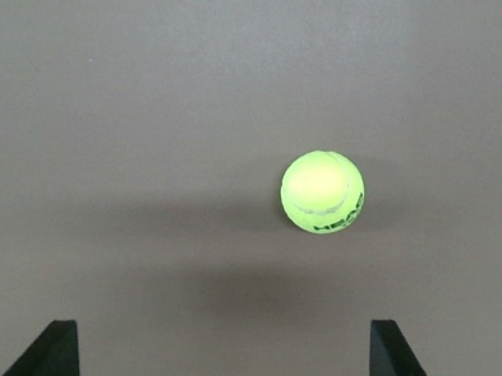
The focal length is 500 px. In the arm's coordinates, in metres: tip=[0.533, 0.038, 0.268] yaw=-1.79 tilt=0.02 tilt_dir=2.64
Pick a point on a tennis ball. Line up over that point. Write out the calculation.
Tennis ball: pixel (322, 184)
Where the gripper would land: (247, 179)
Error right in the image ≈ 0.059 m
Error up in the image ≈ 0.005 m
Image right, in the arm's axes = (cos(yaw), sin(yaw)) = (cos(-1.79), sin(-1.79)) = (-0.217, -0.976)
Image up, in the arm's axes = (-sin(yaw), cos(yaw)) = (0.976, -0.217)
Move = error right × image right + error up × image up = 0.059 × (-0.217, -0.976) + 0.005 × (0.976, -0.217) = (-0.008, -0.059) m
New position = tip + move = (0.533, 0.038) + (-0.008, -0.059) = (0.525, -0.021) m
Distance to move = √((-0.008)² + (-0.059)²) = 0.060 m
Lined up before the move (within 0.02 m)? 0.060 ≥ 0.02, so no
